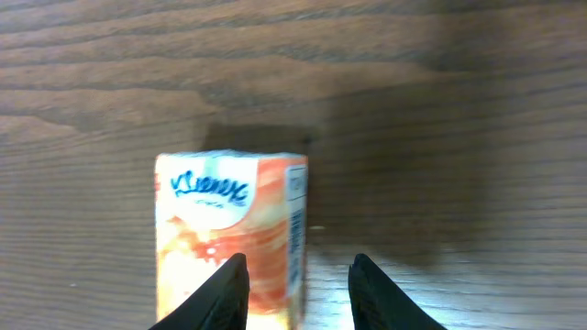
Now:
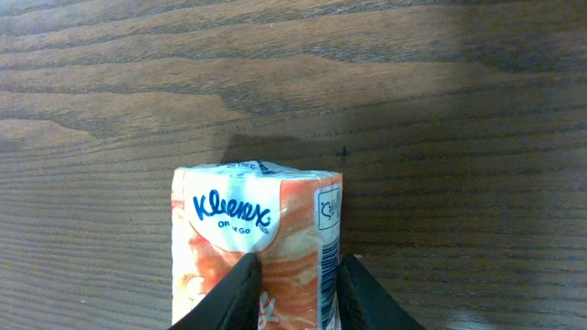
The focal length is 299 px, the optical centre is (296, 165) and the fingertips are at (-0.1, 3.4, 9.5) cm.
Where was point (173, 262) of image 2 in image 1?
[157, 242]
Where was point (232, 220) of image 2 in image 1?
[207, 196]
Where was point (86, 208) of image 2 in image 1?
[74, 198]
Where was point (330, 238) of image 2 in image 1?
[298, 207]
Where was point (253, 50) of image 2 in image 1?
[227, 51]
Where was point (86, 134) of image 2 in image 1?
[71, 128]
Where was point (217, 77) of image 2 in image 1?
[194, 75]
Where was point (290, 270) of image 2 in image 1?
[263, 239]
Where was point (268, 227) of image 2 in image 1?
[243, 201]
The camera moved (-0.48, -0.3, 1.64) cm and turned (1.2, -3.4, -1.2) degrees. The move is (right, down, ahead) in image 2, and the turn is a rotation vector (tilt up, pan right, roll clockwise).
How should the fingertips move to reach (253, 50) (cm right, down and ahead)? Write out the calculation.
Same point in image 1: (227, 51)
Lens distortion: small
Without the rotation = (227, 51) rotated by (-1.2, 3.4, 1.2) degrees = (248, 58)
Parallax in y = 58 - 50 = 8 px, too small to triangulate
Depth ≈ 11.5 cm
Right of the camera = (x - centre x) × depth / focal length = (253 - 296) × 11.5 / 299 = -1.7 cm
Down from the camera = (y - centre y) × depth / focal length = (50 - 165) × 11.5 / 299 = -4.4 cm
Offset = (right, down, depth) - fingertips = (-1.7, -4.4, 11.5) - (-0.1, 3.4, 9.5) = (-1.6, -7.8, 2.0) cm
Would the fingertips close on that exact spot? no
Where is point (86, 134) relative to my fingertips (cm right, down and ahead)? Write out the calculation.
Same point in image 1: (71, 128)
Lens distortion: small, but there's too little parallax to triangulate reliably
Depth ≈ 15.1 cm
Right of the camera = (x - centre x) × depth / focal length = (86 - 296) × 15.1 / 299 = -10.6 cm
Down from the camera = (y - centre y) × depth / focal length = (134 - 165) × 15.1 / 299 = -1.6 cm
Offset = (right, down, depth) - fingertips = (-10.6, -1.6, 15.1) - (-0.1, 3.4, 9.5) = (-10.5, -5.0, 5.6) cm
Would the fingertips close on that exact spot? no
